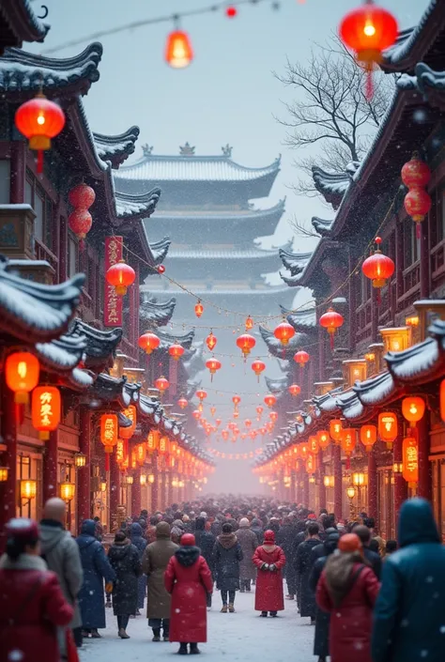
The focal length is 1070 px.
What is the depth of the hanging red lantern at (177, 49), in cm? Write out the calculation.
Edge pixels: (179, 29), (179, 69)
Real size ≈ 41.0 cm
Apparent size = 69 − 29 = 40 px
Depth = focal length × real size / apparent size = 1070 × 41.0 / 40 = 1096.8 cm
